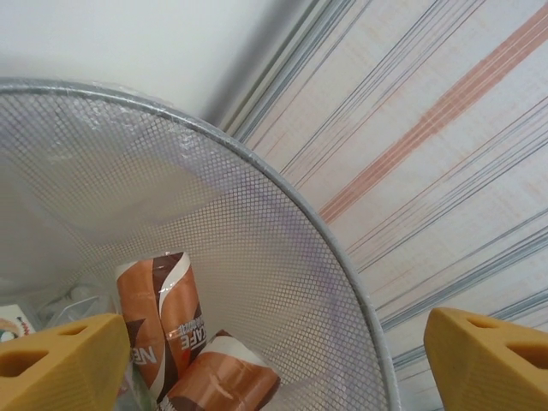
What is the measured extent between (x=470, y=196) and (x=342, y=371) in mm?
404

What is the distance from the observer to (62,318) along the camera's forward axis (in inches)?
9.17

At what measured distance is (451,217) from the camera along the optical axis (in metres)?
0.518

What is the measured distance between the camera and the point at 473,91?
460 millimetres

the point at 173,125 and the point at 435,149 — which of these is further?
the point at 435,149

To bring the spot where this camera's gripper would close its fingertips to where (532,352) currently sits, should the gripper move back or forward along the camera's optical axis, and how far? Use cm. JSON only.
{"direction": "back", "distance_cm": 2.5}

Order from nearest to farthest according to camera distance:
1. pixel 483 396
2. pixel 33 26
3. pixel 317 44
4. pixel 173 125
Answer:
pixel 483 396 → pixel 173 125 → pixel 33 26 → pixel 317 44

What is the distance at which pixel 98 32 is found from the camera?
39.0 centimetres

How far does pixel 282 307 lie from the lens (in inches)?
9.88

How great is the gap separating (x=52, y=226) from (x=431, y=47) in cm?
51.0

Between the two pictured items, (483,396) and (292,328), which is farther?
(292,328)

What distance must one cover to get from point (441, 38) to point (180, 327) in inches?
19.49

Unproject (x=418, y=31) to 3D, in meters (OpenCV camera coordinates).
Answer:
(0.212, -0.247, 0.474)

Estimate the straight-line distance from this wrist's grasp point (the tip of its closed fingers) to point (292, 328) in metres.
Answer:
0.161

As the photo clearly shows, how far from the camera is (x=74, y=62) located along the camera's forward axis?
15.74 inches

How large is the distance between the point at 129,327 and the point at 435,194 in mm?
468

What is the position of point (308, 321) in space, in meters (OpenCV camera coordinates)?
(0.027, 0.084, 0.236)

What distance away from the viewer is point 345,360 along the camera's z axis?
20.7cm

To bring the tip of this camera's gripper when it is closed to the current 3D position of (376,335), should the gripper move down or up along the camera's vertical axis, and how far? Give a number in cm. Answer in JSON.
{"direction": "down", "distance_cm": 4.6}

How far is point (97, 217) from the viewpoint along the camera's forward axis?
0.238 meters

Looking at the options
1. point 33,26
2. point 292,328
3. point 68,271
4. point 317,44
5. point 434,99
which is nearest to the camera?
point 292,328

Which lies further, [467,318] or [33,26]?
[33,26]

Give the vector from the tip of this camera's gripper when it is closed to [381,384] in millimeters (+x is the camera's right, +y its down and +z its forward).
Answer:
(61, 67, 90)

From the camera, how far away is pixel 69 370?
0.071 m

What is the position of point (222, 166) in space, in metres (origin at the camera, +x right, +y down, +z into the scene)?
(-0.035, -0.027, 0.243)

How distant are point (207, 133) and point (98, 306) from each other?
0.149 meters

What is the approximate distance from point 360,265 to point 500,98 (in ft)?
1.118
